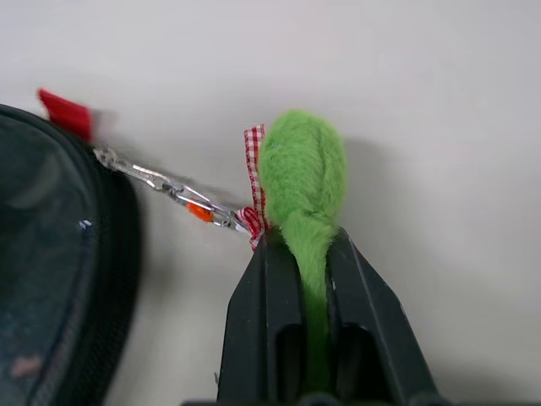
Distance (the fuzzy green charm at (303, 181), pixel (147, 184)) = 3 inches
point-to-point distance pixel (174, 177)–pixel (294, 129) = 2 inches
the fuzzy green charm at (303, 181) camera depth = 3 inches
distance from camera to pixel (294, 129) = 4 inches
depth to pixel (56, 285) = 4 inches
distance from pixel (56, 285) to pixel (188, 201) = 2 inches
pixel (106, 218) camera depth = 4 inches
